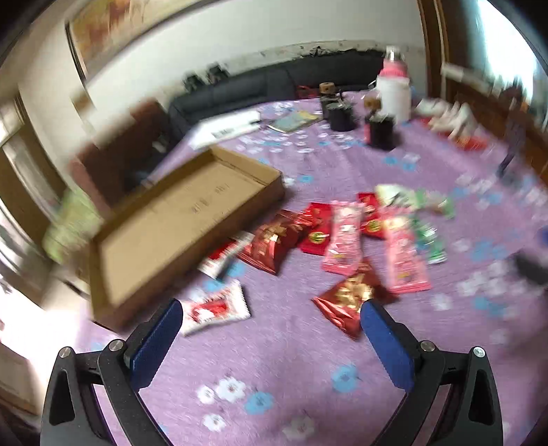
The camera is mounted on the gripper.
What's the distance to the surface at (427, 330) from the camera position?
about 13.2 centimetres
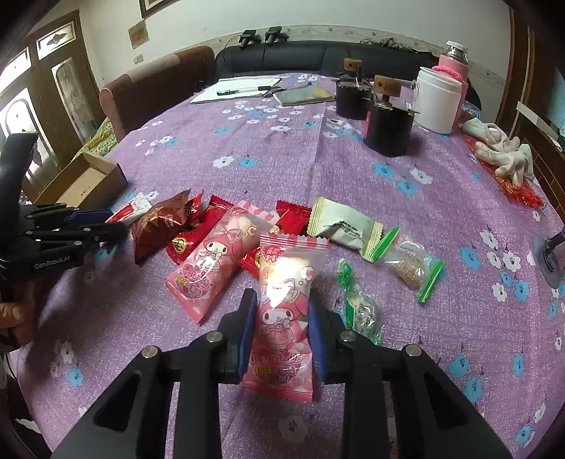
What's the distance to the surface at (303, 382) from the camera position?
about 9.5 centimetres
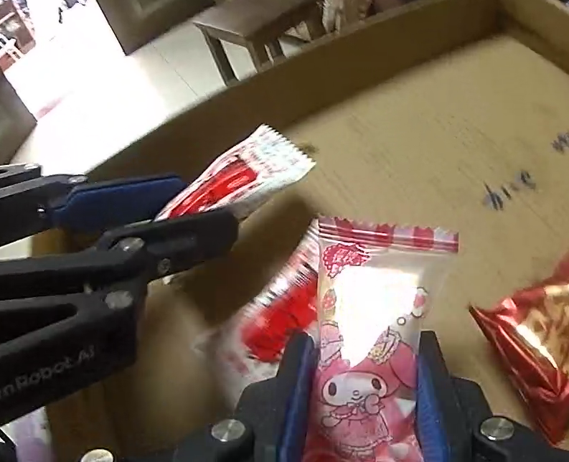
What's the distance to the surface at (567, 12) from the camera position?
about 18.0 centimetres
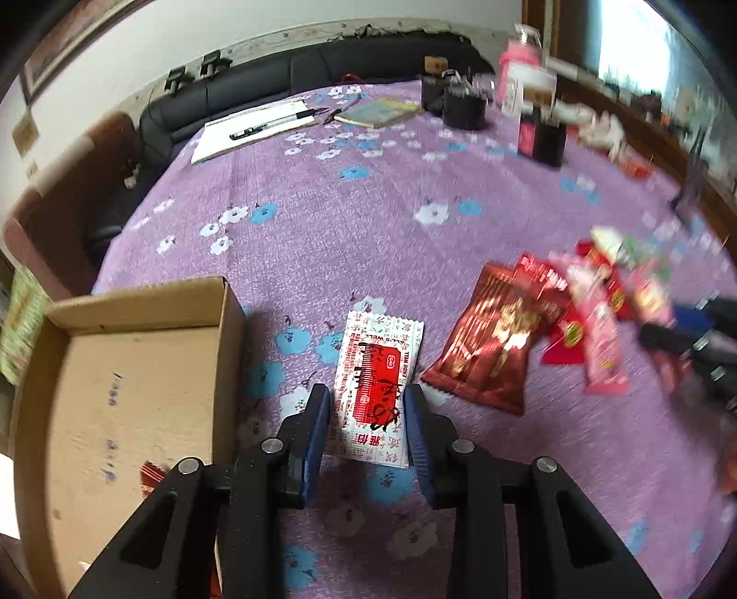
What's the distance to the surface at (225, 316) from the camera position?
about 11.9 centimetres
